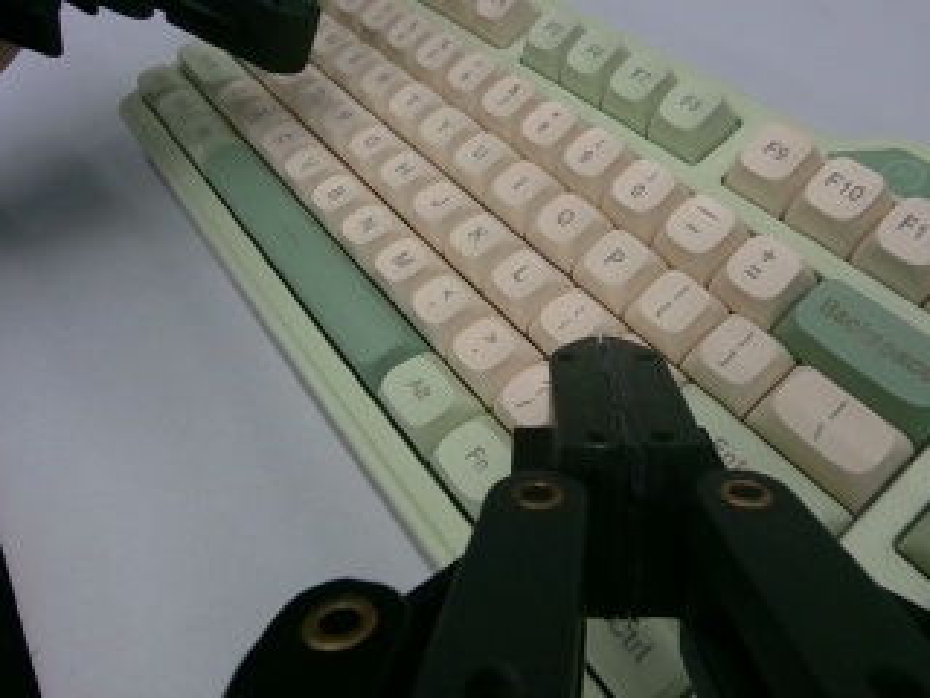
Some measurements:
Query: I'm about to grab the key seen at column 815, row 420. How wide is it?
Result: 17 millimetres
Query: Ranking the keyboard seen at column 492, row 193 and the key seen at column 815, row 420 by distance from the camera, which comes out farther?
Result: the keyboard
